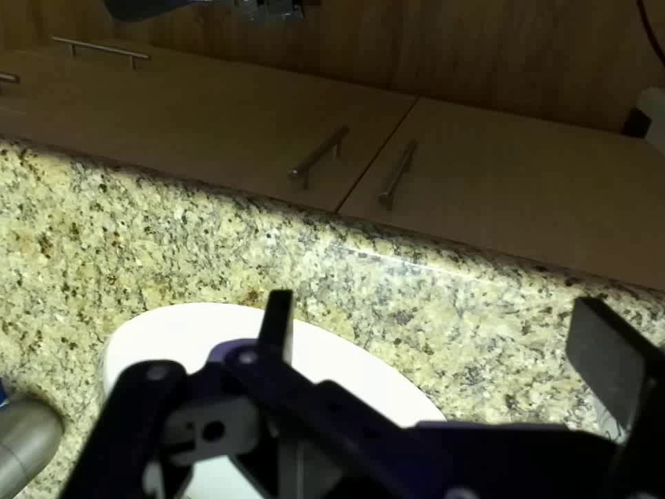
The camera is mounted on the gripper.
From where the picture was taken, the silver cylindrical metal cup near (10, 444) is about 54.7 cm away.
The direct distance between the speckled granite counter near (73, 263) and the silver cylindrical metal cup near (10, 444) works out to 22.0 cm.
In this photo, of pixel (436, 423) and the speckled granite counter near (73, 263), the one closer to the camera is pixel (436, 423).
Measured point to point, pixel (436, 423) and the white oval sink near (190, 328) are 44.5 cm apart.
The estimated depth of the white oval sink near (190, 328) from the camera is 51.2 cm.
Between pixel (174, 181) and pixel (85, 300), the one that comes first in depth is pixel (174, 181).
